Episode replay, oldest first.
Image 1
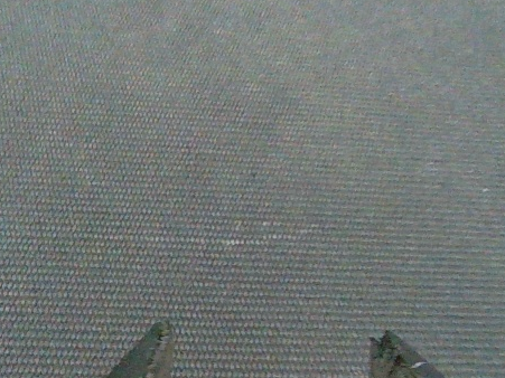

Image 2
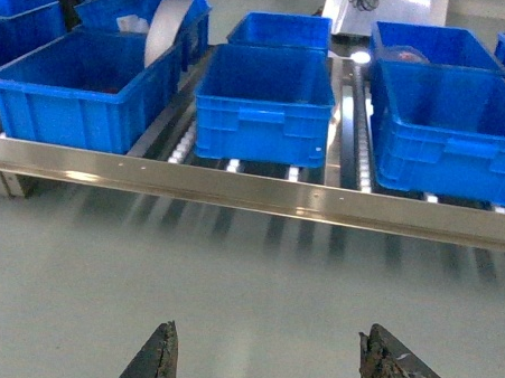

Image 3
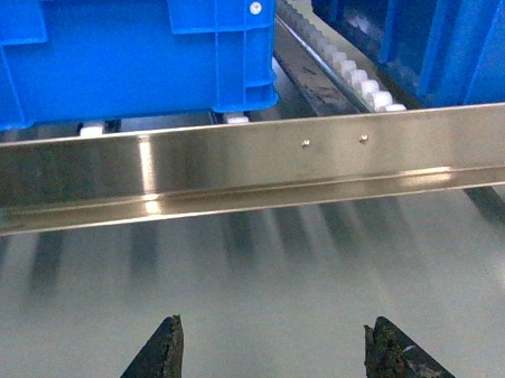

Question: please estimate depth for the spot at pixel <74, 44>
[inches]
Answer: 15.3

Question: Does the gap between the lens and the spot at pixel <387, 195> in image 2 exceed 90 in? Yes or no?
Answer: no

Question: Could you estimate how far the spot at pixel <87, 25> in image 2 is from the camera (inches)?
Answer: 57.6

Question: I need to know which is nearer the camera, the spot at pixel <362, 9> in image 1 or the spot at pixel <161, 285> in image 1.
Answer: spot at pixel <161, 285> in image 1

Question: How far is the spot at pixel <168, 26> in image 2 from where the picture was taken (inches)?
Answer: 52.6

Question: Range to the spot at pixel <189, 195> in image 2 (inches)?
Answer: 42.5

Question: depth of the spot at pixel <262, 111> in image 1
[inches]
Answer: 6.9

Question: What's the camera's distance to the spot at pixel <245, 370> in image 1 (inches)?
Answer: 5.1

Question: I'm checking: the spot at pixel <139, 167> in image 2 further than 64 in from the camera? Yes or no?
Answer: no

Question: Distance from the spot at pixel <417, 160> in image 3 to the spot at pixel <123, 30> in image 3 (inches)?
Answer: 12.2

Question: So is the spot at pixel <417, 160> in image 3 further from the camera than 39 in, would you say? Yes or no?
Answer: no

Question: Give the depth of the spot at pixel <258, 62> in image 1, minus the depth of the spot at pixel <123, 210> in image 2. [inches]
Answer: -49.4

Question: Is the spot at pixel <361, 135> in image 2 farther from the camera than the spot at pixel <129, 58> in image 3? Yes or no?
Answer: yes

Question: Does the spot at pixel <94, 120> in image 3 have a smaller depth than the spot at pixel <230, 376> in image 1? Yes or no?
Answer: no

